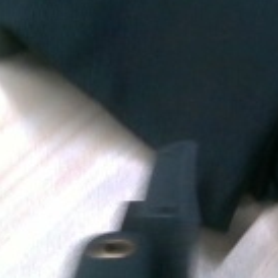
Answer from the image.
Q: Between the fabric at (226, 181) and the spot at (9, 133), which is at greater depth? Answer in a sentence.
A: Out of the fabric at (226, 181) and the spot at (9, 133), the one further from the camera is the spot at (9, 133).
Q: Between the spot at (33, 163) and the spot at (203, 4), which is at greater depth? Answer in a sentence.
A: Out of the spot at (33, 163) and the spot at (203, 4), the one further from the camera is the spot at (33, 163).
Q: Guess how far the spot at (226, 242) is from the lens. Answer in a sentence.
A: The camera is separated from the spot at (226, 242) by 11.5 cm.
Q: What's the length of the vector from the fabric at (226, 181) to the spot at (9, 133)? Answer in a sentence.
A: The Euclidean distance from the fabric at (226, 181) to the spot at (9, 133) measures 7.1 cm.
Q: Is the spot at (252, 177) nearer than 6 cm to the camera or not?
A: No
